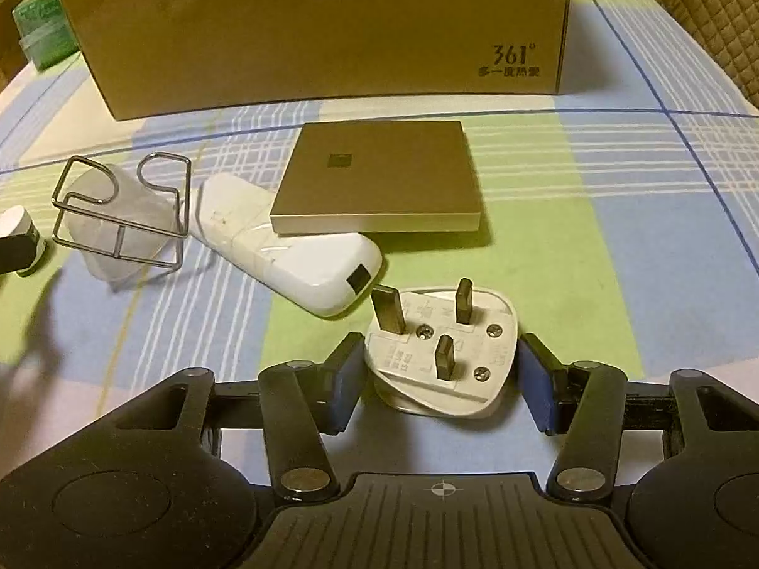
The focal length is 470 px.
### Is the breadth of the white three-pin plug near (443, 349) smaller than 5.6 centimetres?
yep

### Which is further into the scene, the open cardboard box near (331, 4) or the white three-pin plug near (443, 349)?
That would be the open cardboard box.

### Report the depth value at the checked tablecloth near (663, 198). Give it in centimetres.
The camera is 21.9 centimetres from the checked tablecloth near (663, 198).

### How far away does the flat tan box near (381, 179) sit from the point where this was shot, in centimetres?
The depth is 20.8 centimetres.

